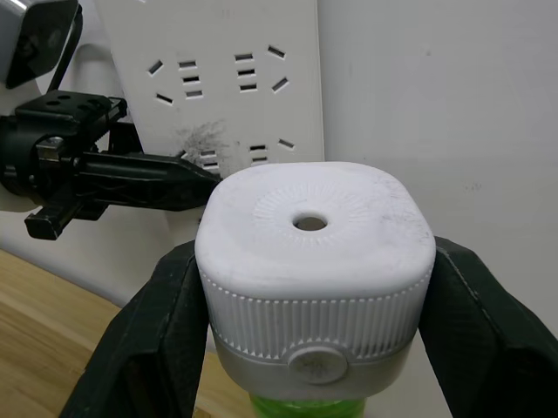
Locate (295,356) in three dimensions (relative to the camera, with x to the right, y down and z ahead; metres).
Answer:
(0.004, 0.032, 0.074)

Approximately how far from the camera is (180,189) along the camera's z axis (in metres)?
0.165

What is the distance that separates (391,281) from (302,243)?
0.064ft

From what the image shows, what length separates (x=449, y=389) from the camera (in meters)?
0.072

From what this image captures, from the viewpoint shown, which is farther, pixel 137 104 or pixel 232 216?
pixel 137 104

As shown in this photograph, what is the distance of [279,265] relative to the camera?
6.9 centimetres

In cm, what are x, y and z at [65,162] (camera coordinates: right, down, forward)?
(-9.8, -2.2, 15.4)

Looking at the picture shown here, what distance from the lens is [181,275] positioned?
0.240 feet

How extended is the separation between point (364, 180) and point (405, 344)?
0.147 ft

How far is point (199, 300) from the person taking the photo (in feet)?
0.257

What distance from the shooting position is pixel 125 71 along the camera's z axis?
0.516 feet

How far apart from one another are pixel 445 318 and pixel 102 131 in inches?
7.14

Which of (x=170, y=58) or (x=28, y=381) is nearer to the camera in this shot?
(x=170, y=58)

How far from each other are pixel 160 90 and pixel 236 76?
3.7cm

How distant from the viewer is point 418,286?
0.231 ft

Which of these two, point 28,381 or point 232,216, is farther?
point 28,381

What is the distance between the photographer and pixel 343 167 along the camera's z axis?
0.107m

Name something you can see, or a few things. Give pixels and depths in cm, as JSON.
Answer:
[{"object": "mosquito repellent heater", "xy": [314, 253], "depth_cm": 7.1}]
